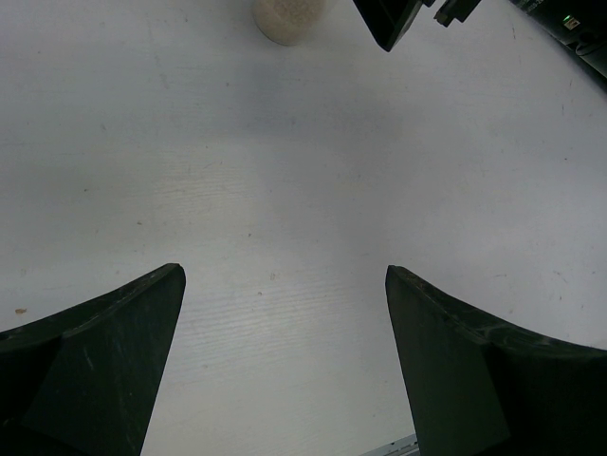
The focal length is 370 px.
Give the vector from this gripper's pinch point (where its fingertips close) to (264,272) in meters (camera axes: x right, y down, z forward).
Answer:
(-0.025, 0.021, 0.201)

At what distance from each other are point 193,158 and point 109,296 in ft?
0.79

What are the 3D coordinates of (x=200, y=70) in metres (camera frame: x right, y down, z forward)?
(-0.085, -0.143, 0.329)

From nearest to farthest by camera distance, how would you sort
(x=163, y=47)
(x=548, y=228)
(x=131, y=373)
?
(x=131, y=373) < (x=163, y=47) < (x=548, y=228)

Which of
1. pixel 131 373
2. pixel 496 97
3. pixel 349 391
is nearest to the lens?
pixel 131 373

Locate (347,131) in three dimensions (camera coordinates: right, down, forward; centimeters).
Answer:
(5.3, -10.4, 38.6)

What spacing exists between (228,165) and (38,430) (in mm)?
286

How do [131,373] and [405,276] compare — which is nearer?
[131,373]

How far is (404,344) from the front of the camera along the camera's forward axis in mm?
125

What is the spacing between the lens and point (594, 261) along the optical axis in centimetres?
54.6

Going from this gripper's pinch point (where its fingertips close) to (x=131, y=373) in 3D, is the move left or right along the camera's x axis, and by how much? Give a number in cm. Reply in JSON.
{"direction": "left", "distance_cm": 4.1}

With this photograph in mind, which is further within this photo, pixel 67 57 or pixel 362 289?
pixel 362 289

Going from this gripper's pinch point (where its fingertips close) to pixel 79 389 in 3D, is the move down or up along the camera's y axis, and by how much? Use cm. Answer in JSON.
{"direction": "down", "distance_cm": 1.7}

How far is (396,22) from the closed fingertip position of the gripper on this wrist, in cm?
15.6

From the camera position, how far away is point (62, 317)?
89 mm

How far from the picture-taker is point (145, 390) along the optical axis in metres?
0.11

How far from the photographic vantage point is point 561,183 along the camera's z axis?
0.52m

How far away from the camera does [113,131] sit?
0.30 metres

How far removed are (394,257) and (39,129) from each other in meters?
0.35

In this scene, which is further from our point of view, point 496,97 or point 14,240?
point 496,97

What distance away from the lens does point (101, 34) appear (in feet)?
0.98

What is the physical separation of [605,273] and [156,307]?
675mm

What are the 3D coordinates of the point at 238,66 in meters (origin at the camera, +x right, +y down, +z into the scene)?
(-0.053, -0.152, 0.342)

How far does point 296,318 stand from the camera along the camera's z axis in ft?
1.19

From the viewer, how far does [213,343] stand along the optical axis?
13.07 inches

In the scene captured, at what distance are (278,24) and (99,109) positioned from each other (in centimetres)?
16.7

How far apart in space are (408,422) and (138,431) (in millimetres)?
381
